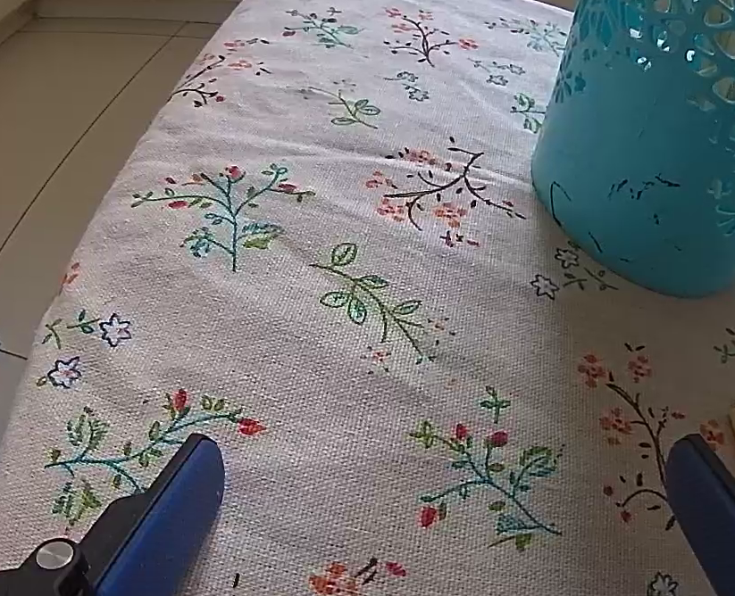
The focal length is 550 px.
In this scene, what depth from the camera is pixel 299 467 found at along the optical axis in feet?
0.41

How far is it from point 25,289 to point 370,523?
2.324ft

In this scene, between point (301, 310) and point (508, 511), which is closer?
point (508, 511)

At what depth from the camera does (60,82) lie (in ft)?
3.04

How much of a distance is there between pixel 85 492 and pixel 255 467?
1.67 inches

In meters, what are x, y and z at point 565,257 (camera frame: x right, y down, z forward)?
(0.068, -0.014, 0.180)

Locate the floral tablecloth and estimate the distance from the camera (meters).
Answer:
[355,277], 0.162 meters

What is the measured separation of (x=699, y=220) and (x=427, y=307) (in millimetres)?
89

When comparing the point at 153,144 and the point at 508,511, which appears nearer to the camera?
the point at 508,511

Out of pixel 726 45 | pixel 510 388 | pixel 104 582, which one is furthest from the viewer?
pixel 510 388

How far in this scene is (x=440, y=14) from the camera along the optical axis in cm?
28.0

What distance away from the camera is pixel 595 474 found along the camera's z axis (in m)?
0.13

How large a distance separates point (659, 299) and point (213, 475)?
6.05 inches

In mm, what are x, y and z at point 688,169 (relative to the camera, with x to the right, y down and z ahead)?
(91, -37, 135)

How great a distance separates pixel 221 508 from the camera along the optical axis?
0.12 metres

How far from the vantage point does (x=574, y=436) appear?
0.452 feet

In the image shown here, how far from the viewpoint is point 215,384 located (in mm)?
135

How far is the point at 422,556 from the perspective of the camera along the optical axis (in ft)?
0.38
